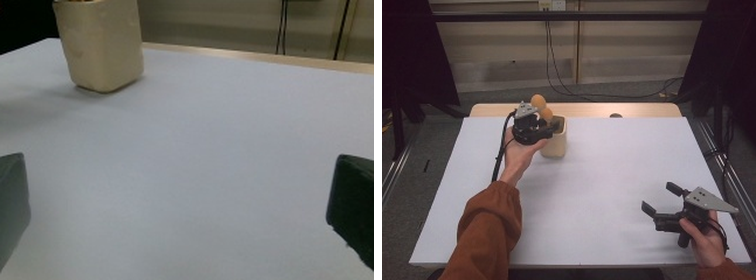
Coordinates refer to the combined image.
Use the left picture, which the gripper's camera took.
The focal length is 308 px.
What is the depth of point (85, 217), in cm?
21.0
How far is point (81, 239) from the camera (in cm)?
19.4
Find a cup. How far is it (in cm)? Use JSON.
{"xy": [102, 41], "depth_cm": 34.6}
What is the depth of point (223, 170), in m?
0.235
